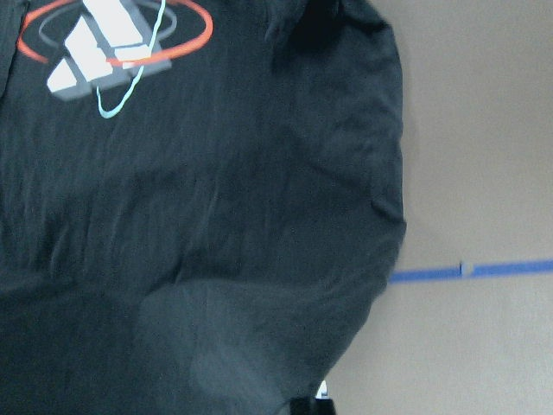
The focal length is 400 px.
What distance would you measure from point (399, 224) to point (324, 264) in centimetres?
7.4

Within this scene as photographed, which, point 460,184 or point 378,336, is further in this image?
point 378,336

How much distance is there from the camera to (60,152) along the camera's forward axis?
462mm

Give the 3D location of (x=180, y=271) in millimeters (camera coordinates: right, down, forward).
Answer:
(-100, 67, 410)

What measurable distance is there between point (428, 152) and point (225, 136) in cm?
18.6

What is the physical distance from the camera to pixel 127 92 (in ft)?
1.374

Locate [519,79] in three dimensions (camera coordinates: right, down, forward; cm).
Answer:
(18.3, -9.5, 30.1)

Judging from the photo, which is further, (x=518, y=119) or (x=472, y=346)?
(x=472, y=346)

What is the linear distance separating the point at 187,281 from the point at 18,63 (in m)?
0.327

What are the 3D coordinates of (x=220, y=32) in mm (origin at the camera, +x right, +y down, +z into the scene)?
(-53, -163, 375)

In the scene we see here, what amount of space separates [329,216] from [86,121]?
29.0cm

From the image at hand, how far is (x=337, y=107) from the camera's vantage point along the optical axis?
1.137ft

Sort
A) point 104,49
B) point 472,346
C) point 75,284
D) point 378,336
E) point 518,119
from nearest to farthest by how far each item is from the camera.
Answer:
point 518,119
point 472,346
point 378,336
point 104,49
point 75,284

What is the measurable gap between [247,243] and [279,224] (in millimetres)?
37

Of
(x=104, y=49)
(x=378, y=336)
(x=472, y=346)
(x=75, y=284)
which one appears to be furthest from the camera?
(x=75, y=284)

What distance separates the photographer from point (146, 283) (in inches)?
16.74

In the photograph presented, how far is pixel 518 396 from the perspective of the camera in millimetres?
323

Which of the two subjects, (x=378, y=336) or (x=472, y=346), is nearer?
(x=472, y=346)

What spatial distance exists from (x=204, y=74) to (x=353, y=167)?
6.68 inches

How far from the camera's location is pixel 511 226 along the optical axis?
0.316 m

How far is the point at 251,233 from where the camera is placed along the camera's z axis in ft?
1.271

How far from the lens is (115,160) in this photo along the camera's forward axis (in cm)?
43.4

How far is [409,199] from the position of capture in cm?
34.0
